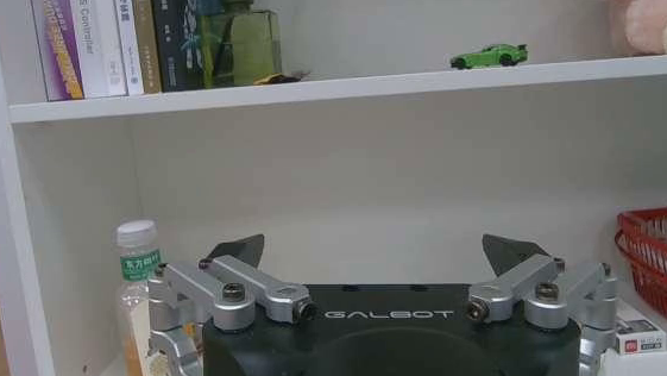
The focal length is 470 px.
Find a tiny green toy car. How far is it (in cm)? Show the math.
Location: (490, 57)
Edge pixels: (450, 59), (526, 53)
Size in pixels = sqrt((526 - 450)^2 + (59 - 53)^2) = 76 px
Real size: about 8.0 cm
Depth = focal length * real size / size in pixels = 470 * 8.0 / 76 = 49.5 cm
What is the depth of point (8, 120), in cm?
46.5
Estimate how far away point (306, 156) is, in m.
0.709
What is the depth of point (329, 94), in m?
0.457
